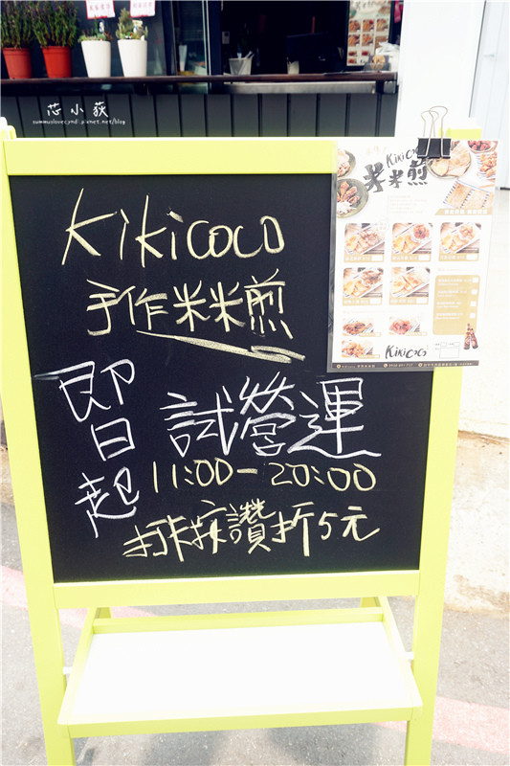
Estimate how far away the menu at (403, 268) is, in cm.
54.9
